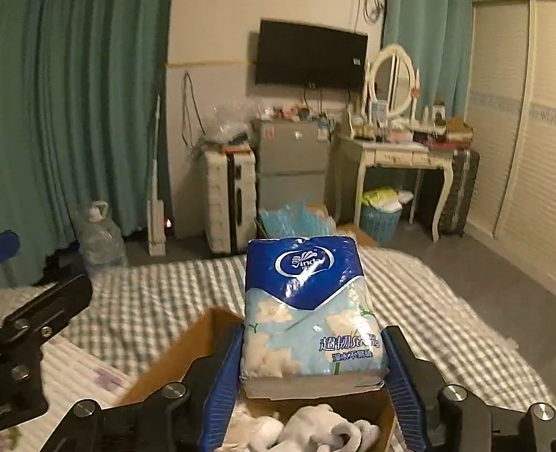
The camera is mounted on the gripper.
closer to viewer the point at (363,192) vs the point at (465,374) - The point at (465,374)
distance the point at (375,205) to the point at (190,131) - 1.25 m
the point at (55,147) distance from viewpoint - 1.64 m
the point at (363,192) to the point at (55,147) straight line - 2.06 m
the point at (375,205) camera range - 1.92 m
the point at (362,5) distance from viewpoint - 1.76 m
